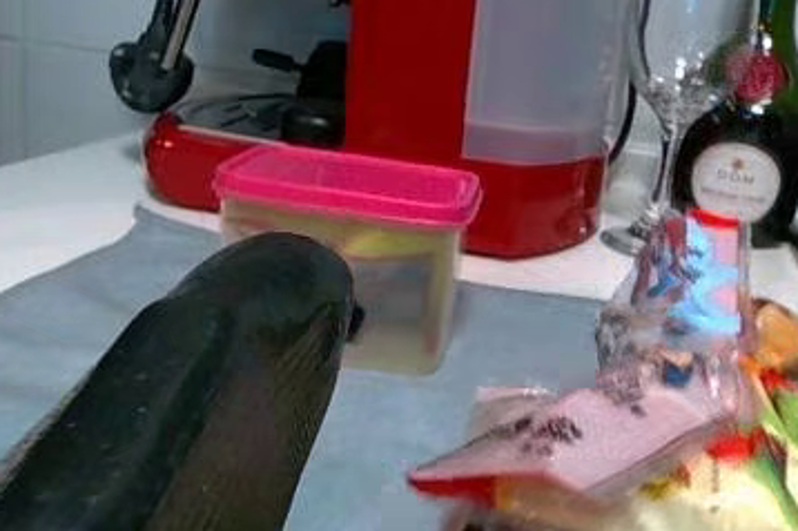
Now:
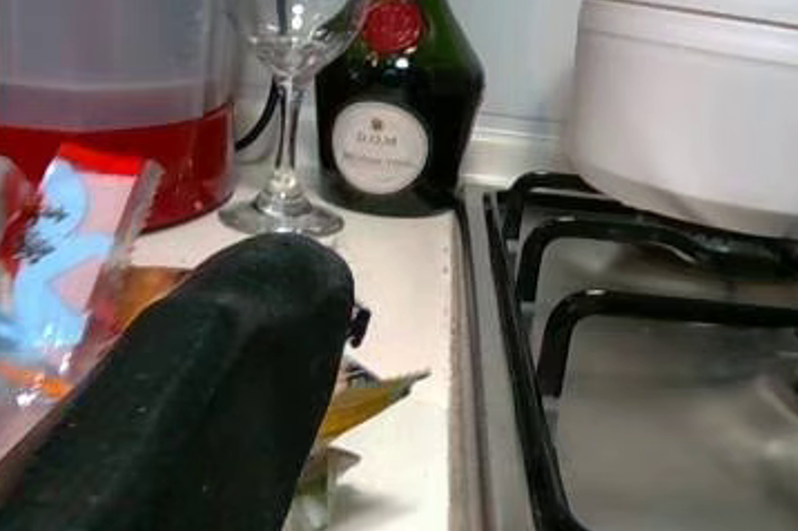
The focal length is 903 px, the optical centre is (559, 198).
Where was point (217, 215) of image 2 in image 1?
[598, 239]
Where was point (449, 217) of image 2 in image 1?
[788, 250]
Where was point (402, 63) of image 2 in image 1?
[757, 109]
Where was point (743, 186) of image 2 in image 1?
out of view
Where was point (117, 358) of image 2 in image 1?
on the gripper
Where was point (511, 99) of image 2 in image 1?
out of view
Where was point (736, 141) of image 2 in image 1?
out of view
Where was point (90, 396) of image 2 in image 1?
on the gripper
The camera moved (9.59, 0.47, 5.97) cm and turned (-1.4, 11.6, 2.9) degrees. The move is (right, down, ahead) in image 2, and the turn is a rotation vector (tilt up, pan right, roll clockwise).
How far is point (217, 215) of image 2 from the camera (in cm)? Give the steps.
In image 1: (598, 239)
Lens distortion: small
With the camera's turn undone = (598, 239) rotated by (1.4, -11.6, -2.9) degrees = (416, 220)
Parallax in x = 416 - 217 = 199 px
Pixels from centre = 416 - 559 = -143 px
Depth = (focal length * move right - pixels from centre * move ahead) / parallax = (903 * 9.59 - (-143) * 5.97) / 199 = (8659.77 - (-853.71)) / 199 = 9513.48 / 199 = 47.8 cm
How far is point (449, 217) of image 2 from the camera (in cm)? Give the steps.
In image 1: (788, 250)
Lens distortion: small
With the camera's turn undone = (788, 250) rotated by (1.4, -11.6, -2.9) degrees = (602, 220)
Parallax in x = 602 - 449 = 153 px
Pixels from centre = 602 - 559 = 43 px
Depth = (focal length * move right - pixels from centre * move ahead) / parallax = (903 * 9.59 - 43 * 5.97) / 153 = (8659.77 - 256.71) / 153 = 8403.06 / 153 = 54.9 cm
